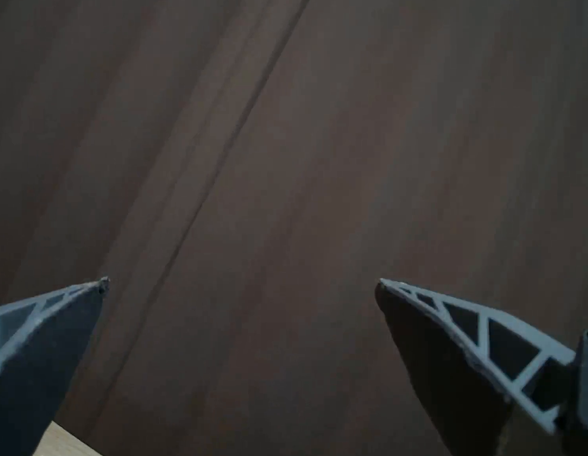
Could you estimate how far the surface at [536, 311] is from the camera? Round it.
about 31 inches
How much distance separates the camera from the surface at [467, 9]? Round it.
about 31 inches
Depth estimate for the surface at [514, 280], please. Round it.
about 31 inches
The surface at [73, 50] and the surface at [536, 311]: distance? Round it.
about 46 inches
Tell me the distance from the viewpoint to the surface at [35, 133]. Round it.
about 31 inches
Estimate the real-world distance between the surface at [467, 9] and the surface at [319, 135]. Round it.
about 17 inches
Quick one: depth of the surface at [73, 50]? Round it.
about 31 inches
